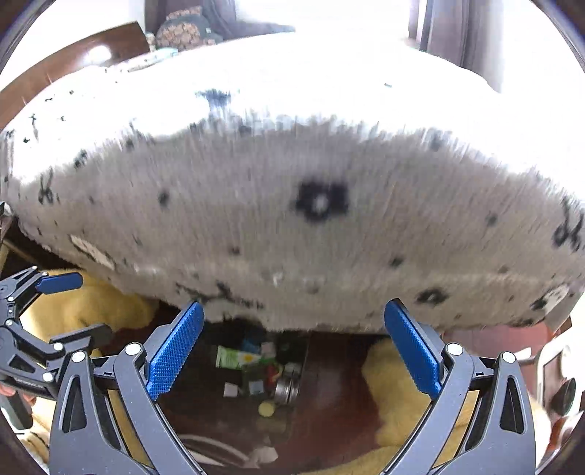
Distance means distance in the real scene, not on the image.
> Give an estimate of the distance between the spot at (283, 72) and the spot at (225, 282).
Around 7.8 inches
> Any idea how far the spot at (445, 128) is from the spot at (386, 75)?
Around 4.4 inches
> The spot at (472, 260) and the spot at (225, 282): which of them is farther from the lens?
The spot at (225, 282)
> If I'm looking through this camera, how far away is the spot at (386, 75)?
Around 6.4 inches
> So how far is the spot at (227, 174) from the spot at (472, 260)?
Around 6.6 inches
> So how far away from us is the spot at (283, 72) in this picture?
Around 6.5 inches
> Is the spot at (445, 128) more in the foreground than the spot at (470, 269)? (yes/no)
Yes
